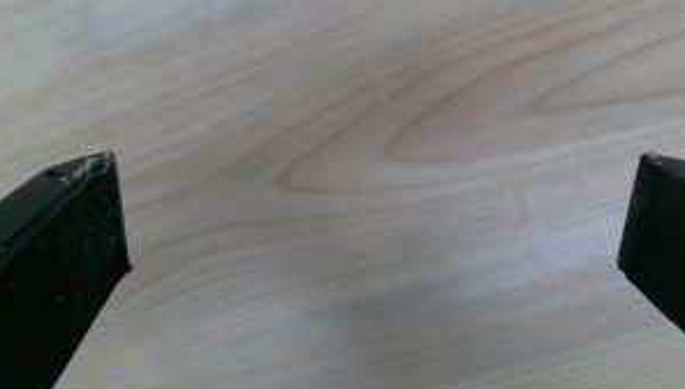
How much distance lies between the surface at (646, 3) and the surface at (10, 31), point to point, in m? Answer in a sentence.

My estimate is 0.156 m.

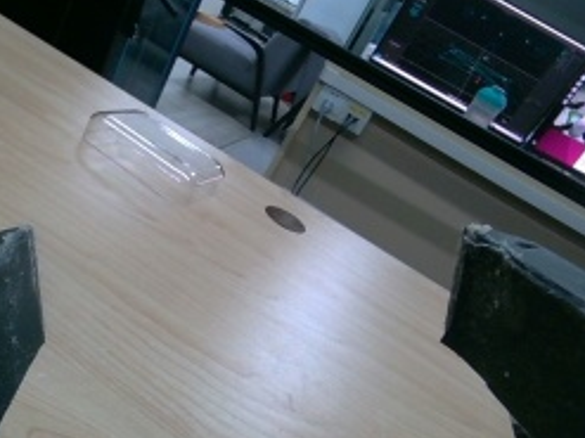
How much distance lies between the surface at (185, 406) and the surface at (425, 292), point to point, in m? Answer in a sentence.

My estimate is 0.367 m.

